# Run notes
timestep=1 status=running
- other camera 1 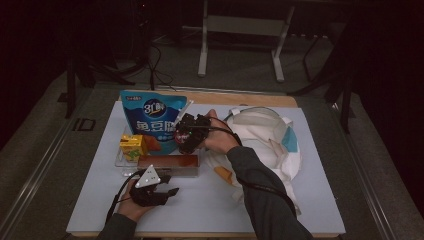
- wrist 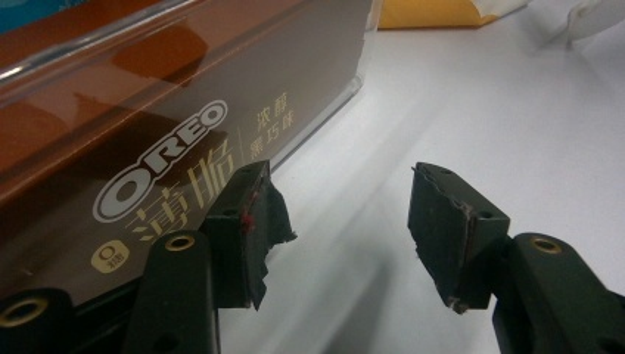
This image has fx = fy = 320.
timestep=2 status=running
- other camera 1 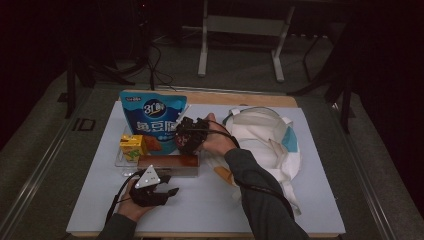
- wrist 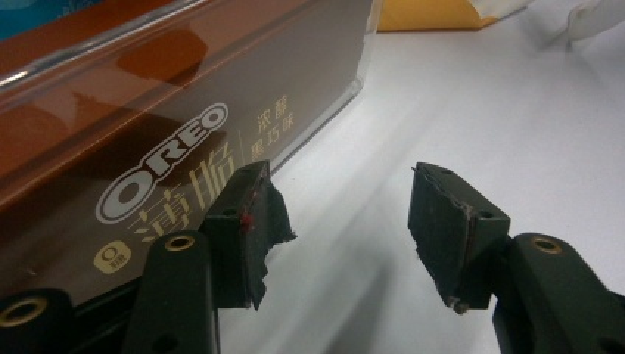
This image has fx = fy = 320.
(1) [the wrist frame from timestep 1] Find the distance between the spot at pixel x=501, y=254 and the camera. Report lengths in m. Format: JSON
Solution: {"answer_m": 0.068}
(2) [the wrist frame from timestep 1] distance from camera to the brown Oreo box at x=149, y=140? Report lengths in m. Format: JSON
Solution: {"answer_m": 0.074}
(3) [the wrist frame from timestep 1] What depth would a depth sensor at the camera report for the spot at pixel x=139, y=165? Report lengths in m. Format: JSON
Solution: {"answer_m": 0.075}
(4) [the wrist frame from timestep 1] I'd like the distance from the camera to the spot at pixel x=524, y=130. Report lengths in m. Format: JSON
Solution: {"answer_m": 0.164}
